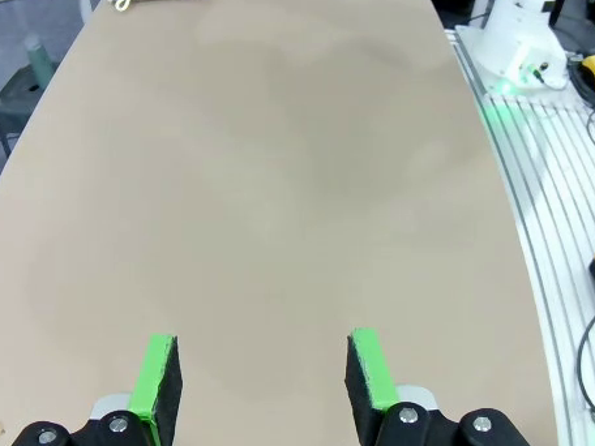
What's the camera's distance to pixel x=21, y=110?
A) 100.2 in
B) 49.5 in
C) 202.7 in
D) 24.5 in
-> B
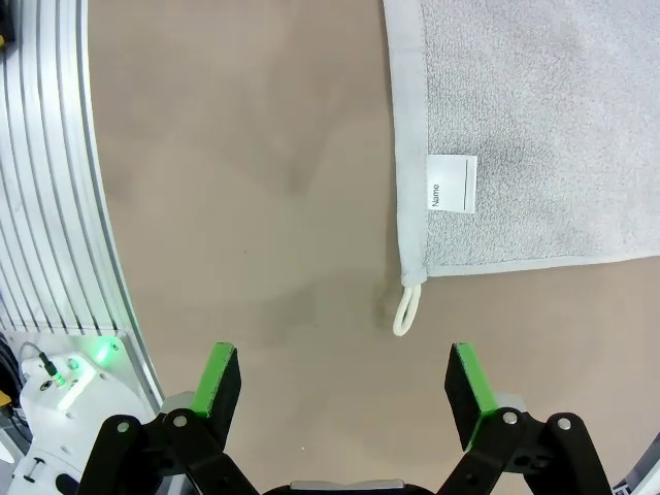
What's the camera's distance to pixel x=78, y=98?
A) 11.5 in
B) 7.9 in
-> A
